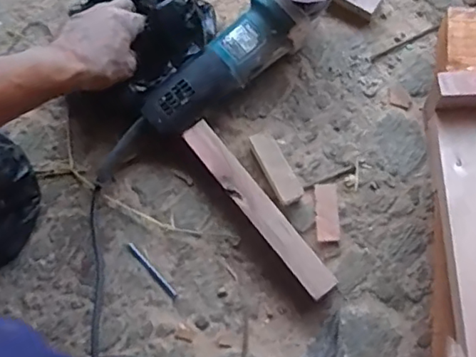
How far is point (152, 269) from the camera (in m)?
0.577
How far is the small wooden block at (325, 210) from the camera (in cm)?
59.3
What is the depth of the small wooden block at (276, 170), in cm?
60.3
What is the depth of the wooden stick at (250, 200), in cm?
58.1
